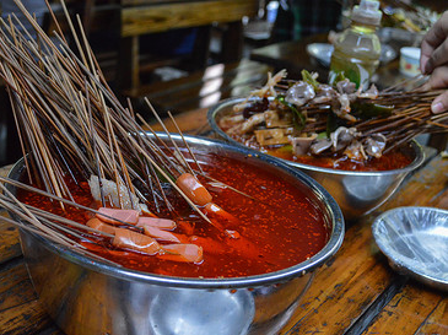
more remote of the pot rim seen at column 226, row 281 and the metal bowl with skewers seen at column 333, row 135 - The metal bowl with skewers
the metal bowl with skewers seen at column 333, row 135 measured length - 265 mm
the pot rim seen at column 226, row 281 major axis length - 285 mm
